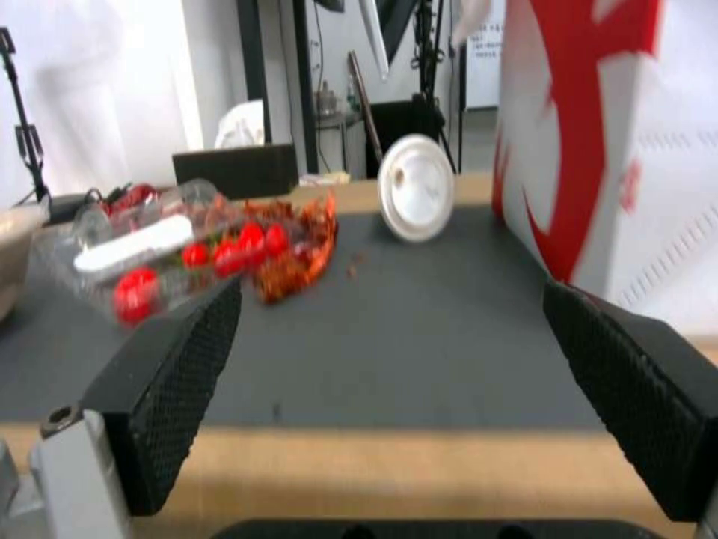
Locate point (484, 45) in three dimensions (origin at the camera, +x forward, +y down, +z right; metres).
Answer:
(2.280, -1.077, 0.791)

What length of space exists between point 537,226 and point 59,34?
100.9 cm

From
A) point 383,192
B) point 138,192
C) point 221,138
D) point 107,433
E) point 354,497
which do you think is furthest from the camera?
point 221,138

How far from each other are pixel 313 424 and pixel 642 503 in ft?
0.494

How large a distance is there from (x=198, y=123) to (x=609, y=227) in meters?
0.815

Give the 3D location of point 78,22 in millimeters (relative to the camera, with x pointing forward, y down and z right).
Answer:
(777, -405, -608)

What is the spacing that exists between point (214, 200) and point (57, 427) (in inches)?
18.71

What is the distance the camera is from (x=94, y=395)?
0.228ft

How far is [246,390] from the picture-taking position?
0.757ft

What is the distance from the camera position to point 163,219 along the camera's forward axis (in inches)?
18.09

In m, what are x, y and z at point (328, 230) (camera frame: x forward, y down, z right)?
(0.419, -0.036, -0.036)

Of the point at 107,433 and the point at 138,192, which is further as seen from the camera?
the point at 138,192

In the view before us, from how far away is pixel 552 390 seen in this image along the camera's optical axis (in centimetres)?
20.4

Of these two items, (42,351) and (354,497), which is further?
(42,351)

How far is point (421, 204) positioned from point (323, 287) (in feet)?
0.471

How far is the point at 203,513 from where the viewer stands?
18.1 cm

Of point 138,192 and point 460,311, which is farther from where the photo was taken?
point 138,192

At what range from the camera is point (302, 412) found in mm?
209

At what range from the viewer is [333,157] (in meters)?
1.822

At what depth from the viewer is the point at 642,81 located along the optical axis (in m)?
0.195

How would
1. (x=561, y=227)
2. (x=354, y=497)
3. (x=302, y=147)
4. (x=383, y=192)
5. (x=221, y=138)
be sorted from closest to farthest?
(x=354, y=497) → (x=561, y=227) → (x=383, y=192) → (x=221, y=138) → (x=302, y=147)

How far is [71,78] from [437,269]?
0.916m

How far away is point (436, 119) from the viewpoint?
195.4 centimetres
